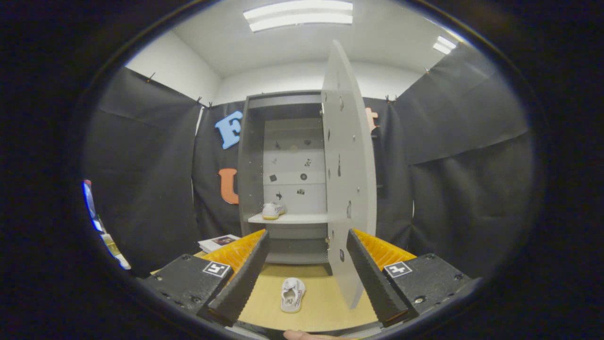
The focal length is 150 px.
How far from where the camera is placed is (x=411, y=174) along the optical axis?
40.23 inches

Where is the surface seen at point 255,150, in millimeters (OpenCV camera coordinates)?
(-255, -146, 743)

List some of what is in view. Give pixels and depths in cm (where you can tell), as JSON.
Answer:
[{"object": "cabinet door", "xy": [349, 189]}, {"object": "grey shoe cabinet", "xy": [250, 156], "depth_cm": 67.0}, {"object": "black cloth wall", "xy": [141, 189]}, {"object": "wooden table", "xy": [325, 307]}, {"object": "light shelf", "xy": [302, 218], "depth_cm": 60.4}]

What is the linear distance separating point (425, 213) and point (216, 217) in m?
1.59

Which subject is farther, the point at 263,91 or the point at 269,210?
the point at 263,91

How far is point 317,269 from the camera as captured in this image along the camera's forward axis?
2.066 ft

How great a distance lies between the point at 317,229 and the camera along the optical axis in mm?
799

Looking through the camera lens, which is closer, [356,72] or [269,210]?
[269,210]

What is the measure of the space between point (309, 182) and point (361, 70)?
1739 millimetres

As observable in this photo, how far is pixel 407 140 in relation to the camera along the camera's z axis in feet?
3.31

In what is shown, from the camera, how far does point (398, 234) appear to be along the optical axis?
1.04 m

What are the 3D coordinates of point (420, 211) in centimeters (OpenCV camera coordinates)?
(87.5, 31.5, 92.8)

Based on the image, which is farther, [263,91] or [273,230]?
[263,91]

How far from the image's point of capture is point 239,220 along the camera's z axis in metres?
1.02

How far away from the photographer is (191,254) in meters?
0.84

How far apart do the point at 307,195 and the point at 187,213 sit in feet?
3.21

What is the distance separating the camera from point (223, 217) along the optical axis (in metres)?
1.03

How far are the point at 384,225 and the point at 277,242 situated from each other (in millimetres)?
842
